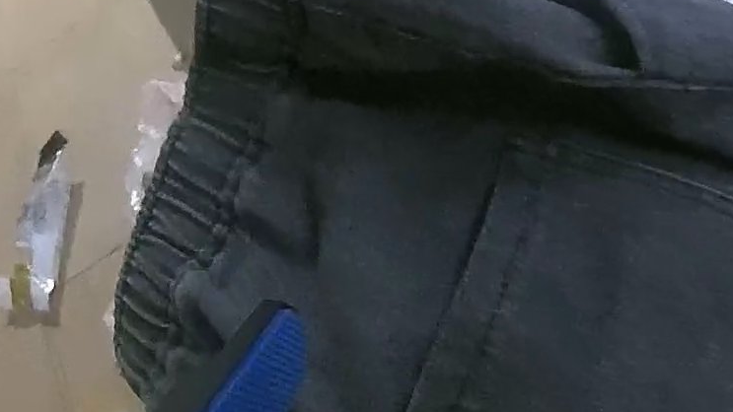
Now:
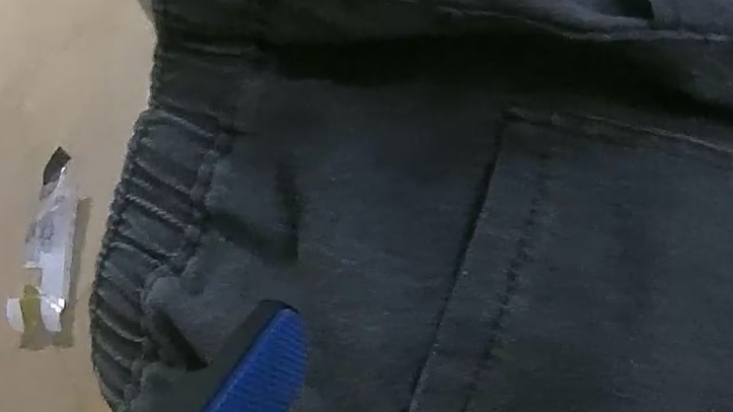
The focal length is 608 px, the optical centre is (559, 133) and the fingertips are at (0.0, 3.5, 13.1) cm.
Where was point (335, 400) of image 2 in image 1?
[345, 384]
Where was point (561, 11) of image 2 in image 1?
[561, 59]
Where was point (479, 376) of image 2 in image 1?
[473, 368]
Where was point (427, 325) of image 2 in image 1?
[430, 323]
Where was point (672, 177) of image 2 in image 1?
[648, 206]
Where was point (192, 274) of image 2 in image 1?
[218, 269]
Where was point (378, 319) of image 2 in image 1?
[387, 316]
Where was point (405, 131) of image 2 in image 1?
[417, 153]
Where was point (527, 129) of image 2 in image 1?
[524, 158]
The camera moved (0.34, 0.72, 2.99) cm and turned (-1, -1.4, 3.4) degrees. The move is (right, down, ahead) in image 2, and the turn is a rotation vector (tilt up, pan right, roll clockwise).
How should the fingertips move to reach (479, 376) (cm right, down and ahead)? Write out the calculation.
Same point in image 1: (473, 368)
Lens distortion: significant, but it mostly cancels in the depth
With the camera's turn undone = (473, 368) rotated by (1, 1.4, -3.4) degrees = (502, 359)
Parallax in x = 502 − 479 = 23 px
Pixels from centre = 502 − 559 = -57 px
Depth = (focal length × move right − pixels from centre × move ahead) / parallax = (608 × 0.34 − (-57) × 2.99) / 23 = (206.72 − (-170.43)) / 23 = 377.15 / 23 = 16.4 cm
Right of the camera ≈ -2.3 cm
Down from the camera ≈ 7.0 cm
Offset = (right, down, depth) − fingertips = (-2.3, 7.0, 16.4) − (0.0, 3.5, 13.1) = (-2.3, 3.5, 3.3) cm
Between the fingers? no
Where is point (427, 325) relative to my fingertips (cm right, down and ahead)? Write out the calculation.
Same point in image 1: (430, 323)
Lens distortion: small
With the camera's turn undone = (430, 323) rotated by (1, 1.4, -3.4) degrees = (457, 317)
Parallax in x = 457 − 427 = 30 px
Pixels from centre = 457 − 559 = -102 px
Depth = (focal length × move right − pixels from centre × move ahead) / parallax = (608 × 0.34 − (-102) × 2.99) / 30 = (206.72 − (-304.98)) / 30 = 511.7 / 30 = 17.1 cm
Right of the camera ≈ -3.9 cm
Down from the camera ≈ 5.7 cm
Offset = (right, down, depth) − fingertips = (-3.9, 5.7, 17.1) − (0.0, 3.5, 13.1) = (-3.9, 2.2, 4.0) cm
Between the fingers? no
